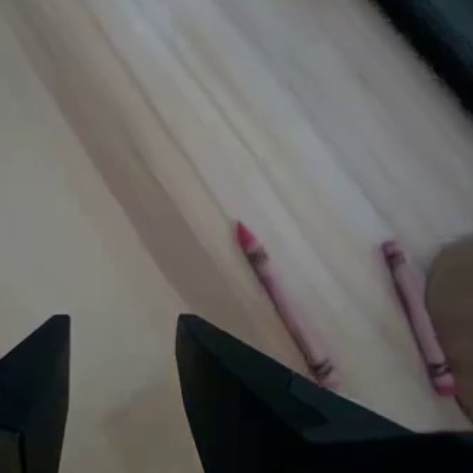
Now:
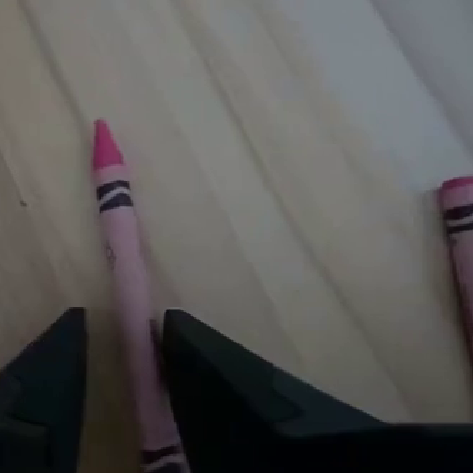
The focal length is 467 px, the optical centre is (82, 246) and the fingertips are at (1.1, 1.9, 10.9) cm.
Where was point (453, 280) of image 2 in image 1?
[397, 288]
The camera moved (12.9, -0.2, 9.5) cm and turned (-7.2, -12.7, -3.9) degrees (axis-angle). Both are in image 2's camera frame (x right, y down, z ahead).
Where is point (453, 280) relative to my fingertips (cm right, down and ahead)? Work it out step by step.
Match in image 1: (397, 288)
Lens distortion: small
With the camera's turn undone = (397, 288) rotated by (7.2, 12.7, 3.9) degrees = (572, 261)
Disparity in x = 572 - 453 = 119 px
Pixels from centre = 572 - 82 = 490 px
Depth = (focal length * move right - pixels from centre * move ahead) / disparity = (467 * 12.9 - 490 * 9.5) / 119 = (6024.3 - 4655) / 119 = 1369.3 / 119 = 11.5 cm
Right of the camera = (x - centre x) * depth / focal length = (453 - 82) * 11.5 / 467 = 9.1 cm
Down from the camera = (y - centre y) * depth / focal length = (280 - 246) * 11.5 / 467 = 0.8 cm
From the fingertips = (right, down, depth) - fingertips = (9.1, 0.8, 11.5) - (1.1, 1.9, 10.9) = (8.0, -1.1, 0.6) cm
Would closing now pinch that exact spot? no
